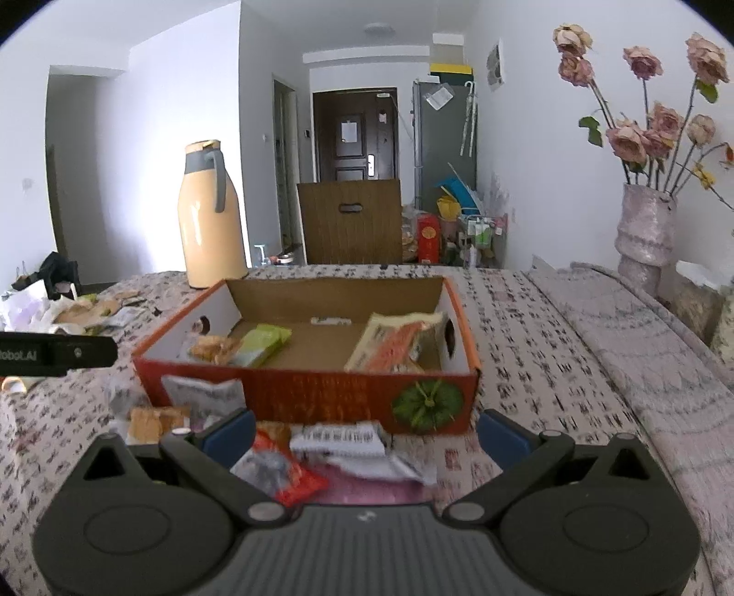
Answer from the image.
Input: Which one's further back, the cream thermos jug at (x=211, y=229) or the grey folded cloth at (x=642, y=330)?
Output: cream thermos jug
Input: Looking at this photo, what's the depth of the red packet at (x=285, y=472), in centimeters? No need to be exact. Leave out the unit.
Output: 21
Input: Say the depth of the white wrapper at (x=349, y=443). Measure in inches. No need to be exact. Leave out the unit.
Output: 9
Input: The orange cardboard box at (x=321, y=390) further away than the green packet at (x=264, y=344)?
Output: no
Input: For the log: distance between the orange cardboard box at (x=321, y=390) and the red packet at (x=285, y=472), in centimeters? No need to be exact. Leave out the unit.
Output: 8
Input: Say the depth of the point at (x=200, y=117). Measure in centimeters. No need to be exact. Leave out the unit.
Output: 228
